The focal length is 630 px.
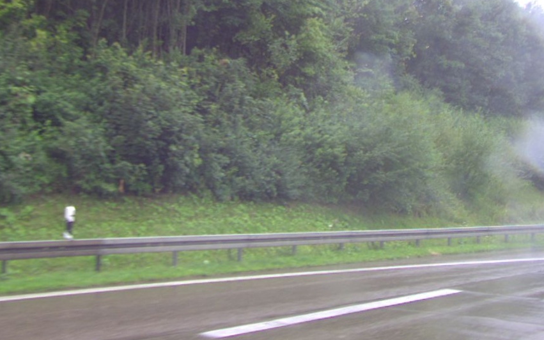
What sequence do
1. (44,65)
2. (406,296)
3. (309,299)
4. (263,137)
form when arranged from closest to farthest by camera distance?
1. (309,299)
2. (406,296)
3. (44,65)
4. (263,137)

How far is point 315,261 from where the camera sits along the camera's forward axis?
611 inches

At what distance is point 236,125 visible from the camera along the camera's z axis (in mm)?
21789

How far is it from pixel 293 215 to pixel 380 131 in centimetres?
600

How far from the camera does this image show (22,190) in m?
14.8

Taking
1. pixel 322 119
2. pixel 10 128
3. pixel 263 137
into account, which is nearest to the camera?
pixel 10 128

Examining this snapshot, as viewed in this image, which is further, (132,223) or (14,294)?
(132,223)

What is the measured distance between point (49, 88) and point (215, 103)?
637 cm

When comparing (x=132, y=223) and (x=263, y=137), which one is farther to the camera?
(x=263, y=137)

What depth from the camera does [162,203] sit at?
1854cm

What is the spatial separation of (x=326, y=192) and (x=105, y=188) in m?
10.2

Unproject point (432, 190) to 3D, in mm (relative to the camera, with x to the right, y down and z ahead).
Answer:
(7009, 921, 30287)

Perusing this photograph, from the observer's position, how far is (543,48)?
74.3 m

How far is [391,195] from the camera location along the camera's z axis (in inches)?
1033

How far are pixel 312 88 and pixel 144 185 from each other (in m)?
11.9

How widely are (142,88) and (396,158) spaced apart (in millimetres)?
11999

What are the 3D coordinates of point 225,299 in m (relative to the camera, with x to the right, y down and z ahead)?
(-0.70, 1.85, 9.38)

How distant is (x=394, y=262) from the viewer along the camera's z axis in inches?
629

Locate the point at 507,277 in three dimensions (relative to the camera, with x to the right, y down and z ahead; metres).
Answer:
(4.56, 2.06, 13.58)

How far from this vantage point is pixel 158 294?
976cm

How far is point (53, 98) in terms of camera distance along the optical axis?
17.0 m

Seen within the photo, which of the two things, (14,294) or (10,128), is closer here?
(14,294)

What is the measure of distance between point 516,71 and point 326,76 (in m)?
40.0
